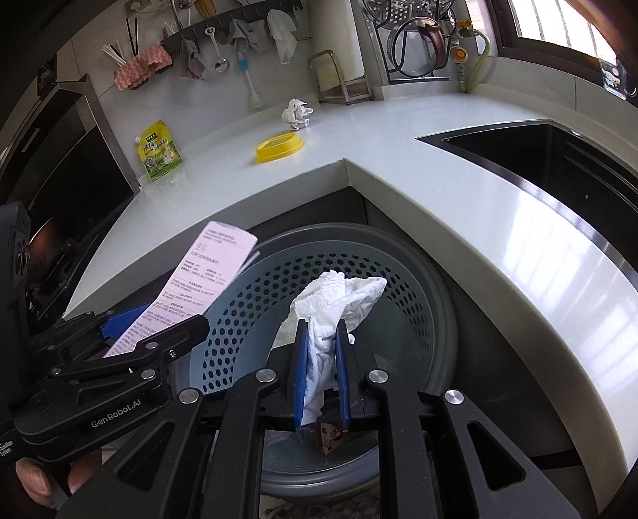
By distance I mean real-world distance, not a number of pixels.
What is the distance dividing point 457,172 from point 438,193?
0.147 feet

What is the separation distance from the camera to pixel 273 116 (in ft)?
2.176

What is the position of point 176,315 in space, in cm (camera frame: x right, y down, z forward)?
(-10.3, 3.1, 15.2)

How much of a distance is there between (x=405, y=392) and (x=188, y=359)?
22.8cm

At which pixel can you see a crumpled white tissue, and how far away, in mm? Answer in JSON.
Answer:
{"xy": [335, 300], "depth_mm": 135}

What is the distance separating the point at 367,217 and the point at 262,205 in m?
0.147

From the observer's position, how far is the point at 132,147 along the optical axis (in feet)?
1.809

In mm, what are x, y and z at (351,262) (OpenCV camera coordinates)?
(37, -13, 291)

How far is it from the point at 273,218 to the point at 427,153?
0.186 meters

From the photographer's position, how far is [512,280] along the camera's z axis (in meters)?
0.097

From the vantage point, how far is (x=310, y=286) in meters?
0.145

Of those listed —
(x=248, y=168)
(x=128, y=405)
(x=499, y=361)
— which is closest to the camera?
(x=128, y=405)

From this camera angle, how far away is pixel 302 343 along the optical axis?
0.100m

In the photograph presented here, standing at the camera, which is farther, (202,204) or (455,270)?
(202,204)

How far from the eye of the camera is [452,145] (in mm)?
219

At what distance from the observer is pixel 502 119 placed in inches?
10.91

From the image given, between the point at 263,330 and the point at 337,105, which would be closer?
the point at 263,330

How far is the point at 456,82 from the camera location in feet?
1.543

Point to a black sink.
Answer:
(558, 159)
